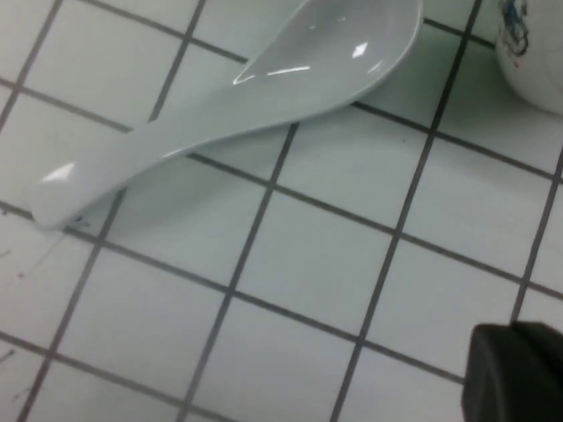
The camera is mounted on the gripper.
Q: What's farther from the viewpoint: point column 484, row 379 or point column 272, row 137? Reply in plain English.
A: Point column 272, row 137 is further away.
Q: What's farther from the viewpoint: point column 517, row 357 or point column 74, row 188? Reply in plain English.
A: Point column 74, row 188 is further away.
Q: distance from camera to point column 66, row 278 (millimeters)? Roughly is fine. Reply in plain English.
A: It's 203 mm away.
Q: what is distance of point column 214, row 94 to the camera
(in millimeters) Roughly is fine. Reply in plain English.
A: The depth is 214 mm.
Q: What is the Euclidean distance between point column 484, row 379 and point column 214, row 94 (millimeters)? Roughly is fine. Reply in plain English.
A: That's roughly 149 mm.
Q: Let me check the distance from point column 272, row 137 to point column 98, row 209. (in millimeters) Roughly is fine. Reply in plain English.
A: Looks like 65 mm.
